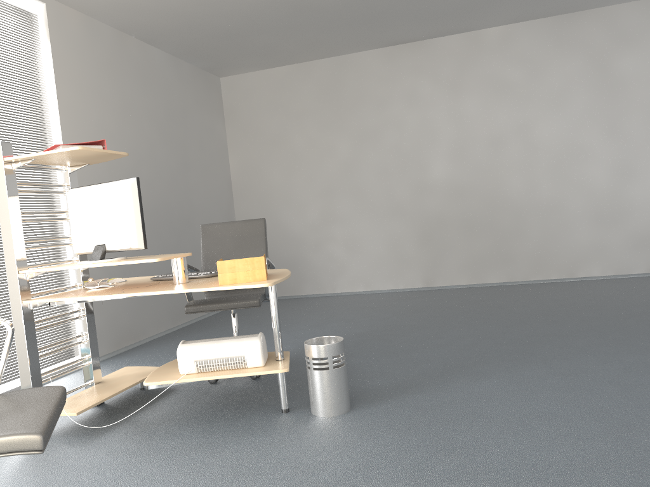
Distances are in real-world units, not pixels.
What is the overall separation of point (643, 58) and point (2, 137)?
246 inches

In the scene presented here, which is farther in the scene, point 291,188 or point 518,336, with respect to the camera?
point 291,188

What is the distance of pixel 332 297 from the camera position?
704cm

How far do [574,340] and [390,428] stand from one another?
6.15 feet

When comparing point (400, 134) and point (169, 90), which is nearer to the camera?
point (169, 90)

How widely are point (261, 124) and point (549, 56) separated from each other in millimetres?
3543

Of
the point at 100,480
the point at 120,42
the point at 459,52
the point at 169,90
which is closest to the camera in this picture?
the point at 100,480

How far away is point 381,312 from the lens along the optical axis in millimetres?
5659

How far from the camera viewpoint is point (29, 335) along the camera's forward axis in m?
2.96

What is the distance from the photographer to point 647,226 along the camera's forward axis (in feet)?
20.3

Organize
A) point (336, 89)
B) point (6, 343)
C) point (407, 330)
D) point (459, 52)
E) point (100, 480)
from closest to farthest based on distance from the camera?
point (6, 343) < point (100, 480) < point (407, 330) < point (459, 52) < point (336, 89)

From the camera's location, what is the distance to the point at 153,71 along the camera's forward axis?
5.91 m

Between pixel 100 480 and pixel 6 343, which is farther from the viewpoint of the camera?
pixel 100 480

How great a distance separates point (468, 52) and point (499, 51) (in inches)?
14.0

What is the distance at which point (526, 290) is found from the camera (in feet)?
20.0

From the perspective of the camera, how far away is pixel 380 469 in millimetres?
2198

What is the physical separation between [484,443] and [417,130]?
500 centimetres

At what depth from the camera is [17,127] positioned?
4.20 meters

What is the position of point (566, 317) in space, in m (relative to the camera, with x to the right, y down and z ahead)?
(1.96, 0.60, 4.56)

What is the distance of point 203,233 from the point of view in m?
4.13

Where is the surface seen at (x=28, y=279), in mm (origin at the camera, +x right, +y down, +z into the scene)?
(-1574, 194, 2986)

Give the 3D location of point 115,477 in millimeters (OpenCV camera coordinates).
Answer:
(-881, 988, 2372)

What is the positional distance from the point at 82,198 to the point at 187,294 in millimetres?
1003
